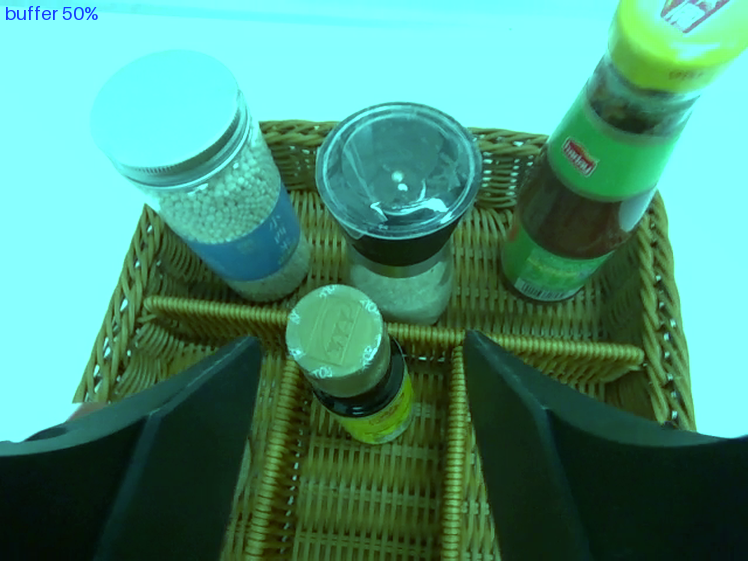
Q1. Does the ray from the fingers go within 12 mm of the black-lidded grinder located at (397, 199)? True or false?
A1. false

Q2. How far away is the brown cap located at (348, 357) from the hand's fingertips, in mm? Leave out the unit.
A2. 21

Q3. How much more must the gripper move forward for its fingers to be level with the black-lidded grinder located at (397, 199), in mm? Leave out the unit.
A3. 50

